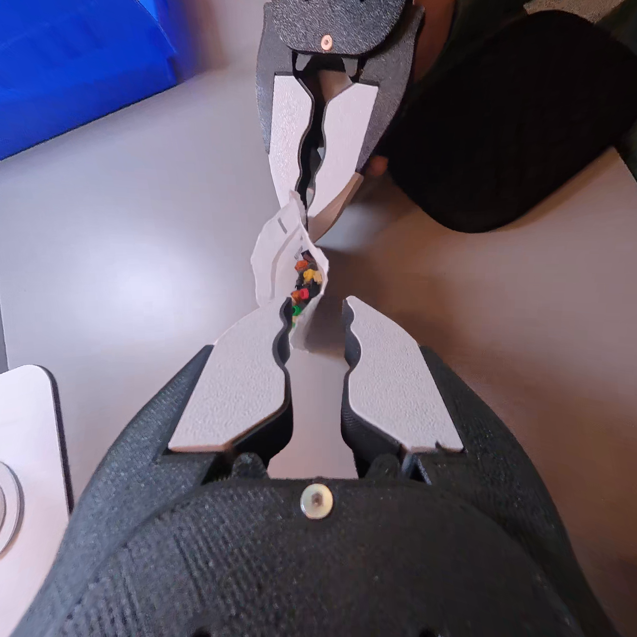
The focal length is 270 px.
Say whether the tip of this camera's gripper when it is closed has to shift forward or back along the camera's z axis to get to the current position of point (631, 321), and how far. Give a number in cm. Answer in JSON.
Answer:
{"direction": "forward", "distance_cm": 4.2}

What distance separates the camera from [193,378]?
81mm

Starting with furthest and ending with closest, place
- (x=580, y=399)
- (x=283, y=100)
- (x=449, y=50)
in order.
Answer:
(x=449, y=50) > (x=580, y=399) > (x=283, y=100)

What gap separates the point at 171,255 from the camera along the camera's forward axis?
252mm

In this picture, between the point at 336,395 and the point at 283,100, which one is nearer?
the point at 283,100

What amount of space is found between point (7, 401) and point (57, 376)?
0.169 ft

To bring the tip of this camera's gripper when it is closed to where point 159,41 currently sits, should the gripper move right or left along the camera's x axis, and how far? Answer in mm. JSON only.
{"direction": "left", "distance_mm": 143}

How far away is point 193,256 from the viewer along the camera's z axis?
9.77 inches

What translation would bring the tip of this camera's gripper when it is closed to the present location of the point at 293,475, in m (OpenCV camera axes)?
(-0.019, 0.130, 0.062)

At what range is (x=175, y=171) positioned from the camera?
0.27m

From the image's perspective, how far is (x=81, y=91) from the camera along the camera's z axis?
26.2 cm

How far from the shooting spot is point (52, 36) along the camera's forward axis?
0.22 m

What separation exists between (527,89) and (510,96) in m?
0.01

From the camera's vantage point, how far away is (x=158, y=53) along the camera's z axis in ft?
0.82

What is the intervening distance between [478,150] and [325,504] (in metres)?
0.25

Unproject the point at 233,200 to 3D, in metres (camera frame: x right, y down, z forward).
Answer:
(-0.080, -0.110, 0.250)

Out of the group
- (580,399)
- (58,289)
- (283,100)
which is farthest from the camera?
(58,289)

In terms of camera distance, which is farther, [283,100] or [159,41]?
[159,41]

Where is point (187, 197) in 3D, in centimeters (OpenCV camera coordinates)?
(-12.7, -11.7, 25.9)

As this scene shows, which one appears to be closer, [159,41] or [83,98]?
[159,41]

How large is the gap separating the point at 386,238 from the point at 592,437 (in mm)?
200

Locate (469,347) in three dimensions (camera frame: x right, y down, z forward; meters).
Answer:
(0.114, 0.022, 0.201)

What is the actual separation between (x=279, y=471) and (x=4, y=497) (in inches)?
9.66

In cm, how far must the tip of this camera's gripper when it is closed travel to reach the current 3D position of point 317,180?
8.0

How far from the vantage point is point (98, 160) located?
0.28m

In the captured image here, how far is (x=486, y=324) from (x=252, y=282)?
19.1 centimetres

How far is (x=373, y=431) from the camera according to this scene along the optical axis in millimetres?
67
